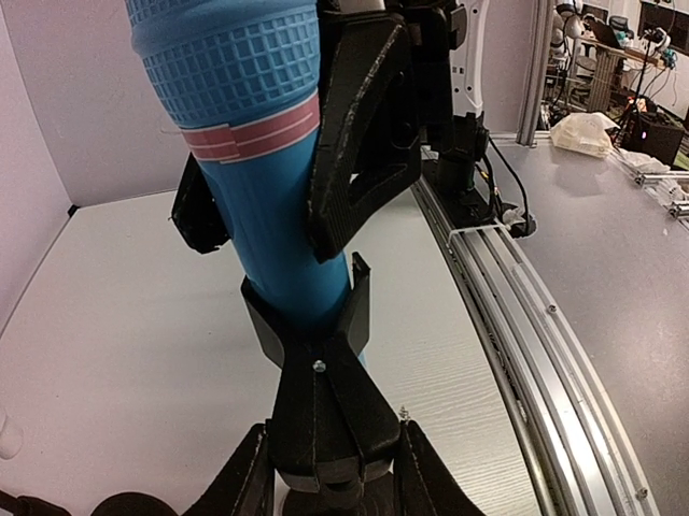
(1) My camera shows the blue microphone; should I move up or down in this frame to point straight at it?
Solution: up
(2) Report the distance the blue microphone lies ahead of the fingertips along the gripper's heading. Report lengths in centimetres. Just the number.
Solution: 1.1
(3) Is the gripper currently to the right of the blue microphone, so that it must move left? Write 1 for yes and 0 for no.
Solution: 1
